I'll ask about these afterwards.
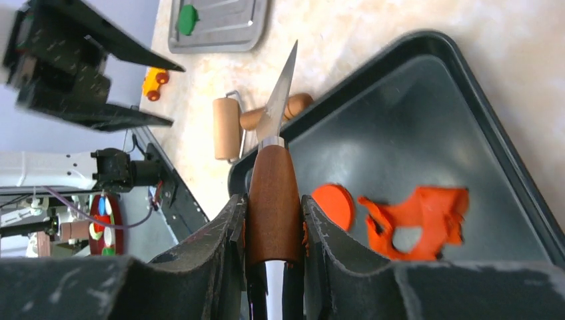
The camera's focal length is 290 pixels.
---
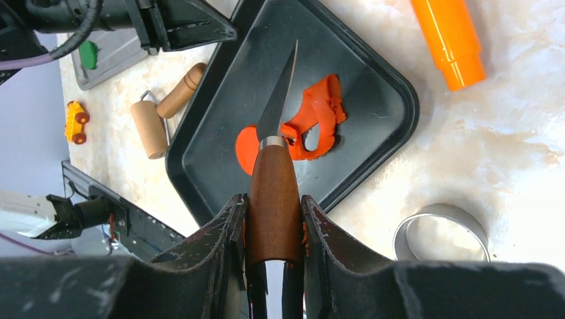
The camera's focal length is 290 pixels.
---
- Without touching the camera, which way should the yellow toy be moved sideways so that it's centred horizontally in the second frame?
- Right.
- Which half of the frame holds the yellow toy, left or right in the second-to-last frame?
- Left.
